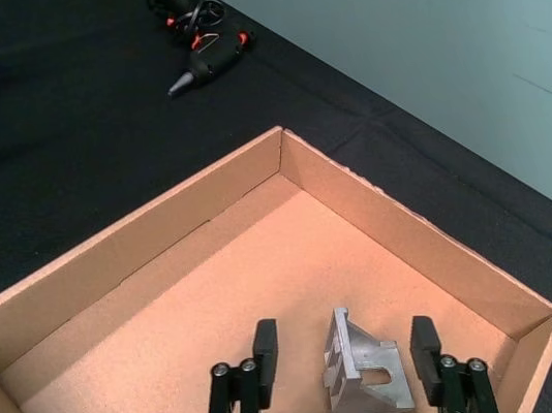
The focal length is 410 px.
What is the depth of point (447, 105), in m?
0.66
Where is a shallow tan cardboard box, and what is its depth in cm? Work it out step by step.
Location: (103, 344)
Edge pixels: (16, 284), (520, 283)
Apparent size = sqrt((520 - 16)^2 + (284 - 283)^2) = 504 px
Physical size ≈ 24.5 cm
Distance from the camera = focal length * physical size / apparent size = 410 * 24.5 / 504 = 19.9 cm
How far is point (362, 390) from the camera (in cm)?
17.5
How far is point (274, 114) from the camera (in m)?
0.35
